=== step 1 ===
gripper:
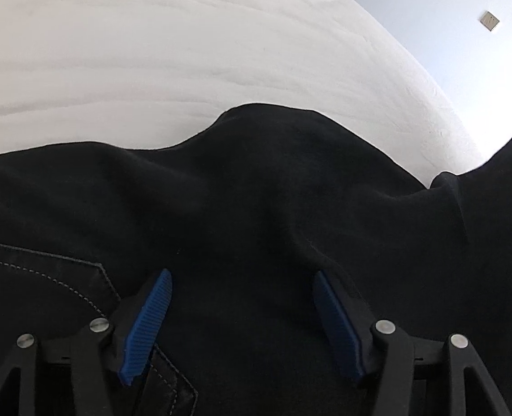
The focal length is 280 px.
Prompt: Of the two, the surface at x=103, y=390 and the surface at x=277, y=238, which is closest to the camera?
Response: The surface at x=103, y=390.

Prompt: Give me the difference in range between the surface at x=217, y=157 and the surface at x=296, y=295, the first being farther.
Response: 2.4 centimetres.

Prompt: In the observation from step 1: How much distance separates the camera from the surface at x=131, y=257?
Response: 11.7 centimetres.

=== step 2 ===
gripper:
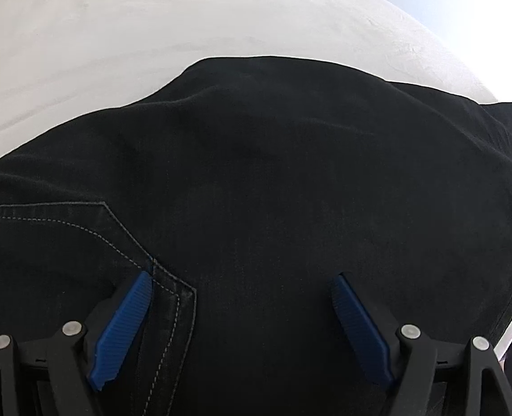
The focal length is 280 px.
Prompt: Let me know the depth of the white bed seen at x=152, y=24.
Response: 22.6 centimetres.

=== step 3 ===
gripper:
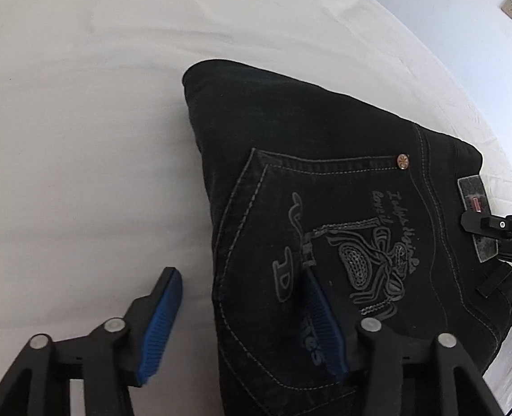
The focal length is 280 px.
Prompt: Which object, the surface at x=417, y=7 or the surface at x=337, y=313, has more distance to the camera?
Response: The surface at x=417, y=7.

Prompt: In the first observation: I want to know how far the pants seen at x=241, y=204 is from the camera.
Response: 13.8 centimetres.

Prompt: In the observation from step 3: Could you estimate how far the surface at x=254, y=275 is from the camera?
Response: 12.1 centimetres.

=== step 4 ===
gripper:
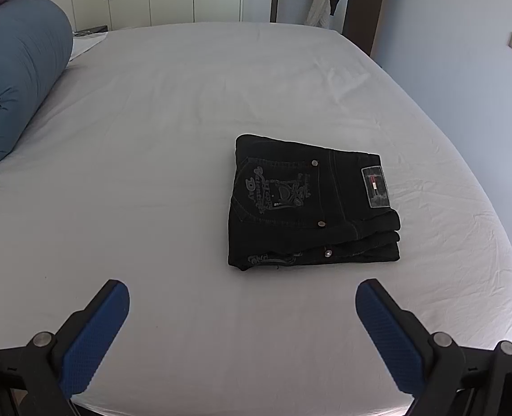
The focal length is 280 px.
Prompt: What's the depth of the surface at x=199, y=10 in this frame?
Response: 210.6 centimetres.

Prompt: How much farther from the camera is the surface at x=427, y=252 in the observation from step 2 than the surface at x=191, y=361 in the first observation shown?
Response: 2.3 centimetres.

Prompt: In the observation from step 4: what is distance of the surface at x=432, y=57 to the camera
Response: 147.2 centimetres.

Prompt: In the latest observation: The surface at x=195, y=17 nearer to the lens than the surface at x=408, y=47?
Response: No.

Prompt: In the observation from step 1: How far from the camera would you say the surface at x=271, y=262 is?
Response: 13.2 centimetres.

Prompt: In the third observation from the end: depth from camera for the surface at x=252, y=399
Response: 9.2 centimetres.

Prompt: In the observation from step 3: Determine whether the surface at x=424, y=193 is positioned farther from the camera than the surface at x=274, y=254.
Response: Yes.

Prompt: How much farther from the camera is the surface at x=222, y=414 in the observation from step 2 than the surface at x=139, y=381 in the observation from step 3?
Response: 2.7 centimetres.

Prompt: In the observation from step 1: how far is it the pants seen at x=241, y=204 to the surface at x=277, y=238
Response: 2.4 centimetres.

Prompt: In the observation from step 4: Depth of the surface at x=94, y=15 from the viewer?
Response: 189.5 centimetres.

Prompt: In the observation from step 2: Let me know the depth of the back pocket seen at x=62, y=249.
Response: 10.7 centimetres.

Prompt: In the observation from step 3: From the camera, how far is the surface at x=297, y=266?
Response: 13.4 centimetres.

